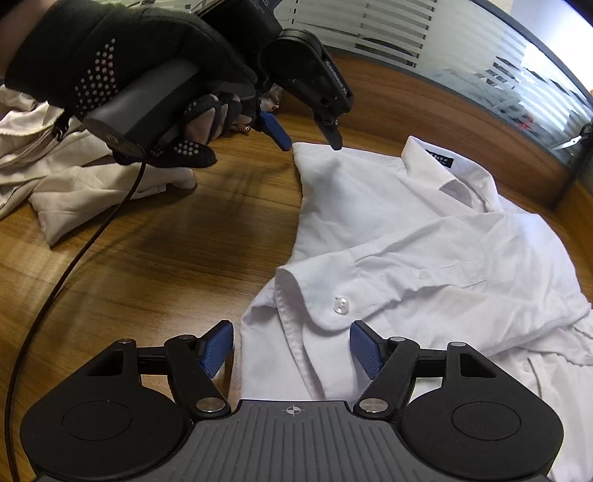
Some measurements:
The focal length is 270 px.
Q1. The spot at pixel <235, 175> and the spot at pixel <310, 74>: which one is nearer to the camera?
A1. the spot at pixel <310, 74>

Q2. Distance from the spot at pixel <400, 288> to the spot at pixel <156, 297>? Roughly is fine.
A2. ~7 inches

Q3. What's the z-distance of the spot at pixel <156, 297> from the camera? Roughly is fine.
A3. Roughly 7 inches from the viewpoint.

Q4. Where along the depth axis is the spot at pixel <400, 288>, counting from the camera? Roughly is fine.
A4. 8 inches or so.

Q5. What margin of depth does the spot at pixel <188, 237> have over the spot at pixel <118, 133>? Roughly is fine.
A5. Something like 4 inches.

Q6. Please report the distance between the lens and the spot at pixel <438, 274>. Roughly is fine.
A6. The depth is 8 inches.

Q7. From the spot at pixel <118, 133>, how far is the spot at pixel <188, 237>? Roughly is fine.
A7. I get 5 inches.

